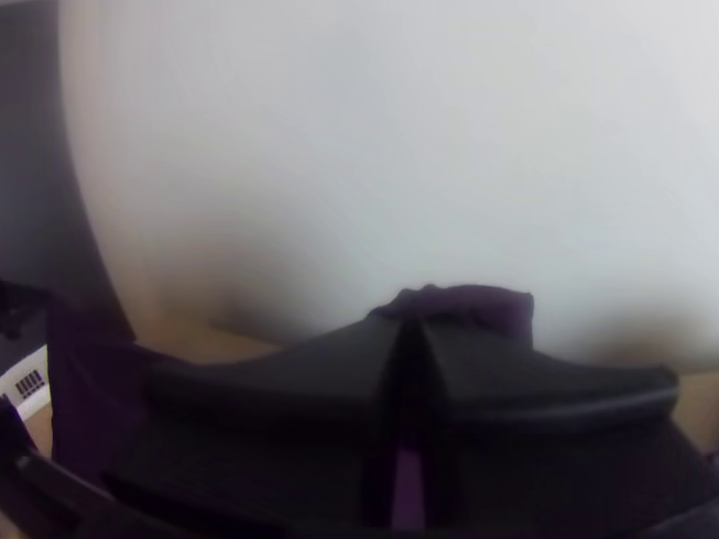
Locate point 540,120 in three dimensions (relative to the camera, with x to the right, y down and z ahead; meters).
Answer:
(0.213, -0.175, 0.386)

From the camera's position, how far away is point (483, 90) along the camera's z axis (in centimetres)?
40.3

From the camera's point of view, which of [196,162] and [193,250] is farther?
[193,250]

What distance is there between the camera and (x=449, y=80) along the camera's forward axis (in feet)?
1.367

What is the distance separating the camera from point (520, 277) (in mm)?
495

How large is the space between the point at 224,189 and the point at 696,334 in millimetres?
871

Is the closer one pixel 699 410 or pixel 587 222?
pixel 699 410

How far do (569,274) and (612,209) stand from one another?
0.109 meters

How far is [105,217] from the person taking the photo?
113.3 centimetres

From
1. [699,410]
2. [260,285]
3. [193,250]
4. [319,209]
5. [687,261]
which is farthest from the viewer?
[193,250]

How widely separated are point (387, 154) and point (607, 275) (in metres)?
0.350

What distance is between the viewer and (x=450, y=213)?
0.503 m

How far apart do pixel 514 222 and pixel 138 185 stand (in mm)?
944

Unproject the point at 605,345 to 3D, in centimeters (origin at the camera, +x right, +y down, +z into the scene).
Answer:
(36.1, 12.9, 47.6)

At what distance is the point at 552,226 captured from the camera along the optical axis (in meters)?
0.440

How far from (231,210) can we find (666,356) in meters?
0.822

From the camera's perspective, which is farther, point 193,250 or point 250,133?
point 193,250

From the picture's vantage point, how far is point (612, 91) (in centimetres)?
32.5

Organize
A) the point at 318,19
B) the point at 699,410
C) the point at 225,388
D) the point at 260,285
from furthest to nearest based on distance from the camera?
the point at 260,285 → the point at 318,19 → the point at 699,410 → the point at 225,388

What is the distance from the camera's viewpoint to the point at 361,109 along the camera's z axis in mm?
493

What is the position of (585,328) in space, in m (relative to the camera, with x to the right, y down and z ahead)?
(0.324, 0.097, 0.480)

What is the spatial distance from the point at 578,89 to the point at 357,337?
1.406ft

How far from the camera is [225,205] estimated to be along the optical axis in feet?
2.390
